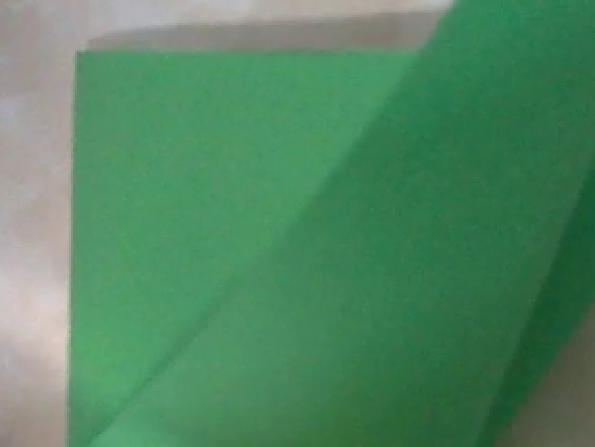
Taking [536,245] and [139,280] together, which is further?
[139,280]

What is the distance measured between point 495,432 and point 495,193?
25 millimetres

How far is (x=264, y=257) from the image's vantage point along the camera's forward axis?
3.32 inches

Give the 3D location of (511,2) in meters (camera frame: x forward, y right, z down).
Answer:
(0.072, 0.019, -0.019)

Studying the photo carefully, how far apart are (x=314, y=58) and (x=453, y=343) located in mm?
34

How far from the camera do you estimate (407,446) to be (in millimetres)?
75

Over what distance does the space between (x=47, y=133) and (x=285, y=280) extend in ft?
0.175

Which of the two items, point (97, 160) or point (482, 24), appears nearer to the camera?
point (482, 24)

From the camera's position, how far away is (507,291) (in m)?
0.070

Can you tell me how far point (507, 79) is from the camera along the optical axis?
0.069m

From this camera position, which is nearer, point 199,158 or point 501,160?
point 501,160

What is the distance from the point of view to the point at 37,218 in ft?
0.385

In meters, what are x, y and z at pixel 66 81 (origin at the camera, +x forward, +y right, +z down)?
(0.112, -0.034, -0.020)

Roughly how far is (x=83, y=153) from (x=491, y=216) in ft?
0.199

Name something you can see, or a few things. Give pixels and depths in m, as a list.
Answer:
- paper (355, 336): 0.077 m

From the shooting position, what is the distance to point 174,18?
0.326 ft

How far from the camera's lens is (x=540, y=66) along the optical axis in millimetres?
68

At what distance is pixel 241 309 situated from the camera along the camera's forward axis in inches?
3.36
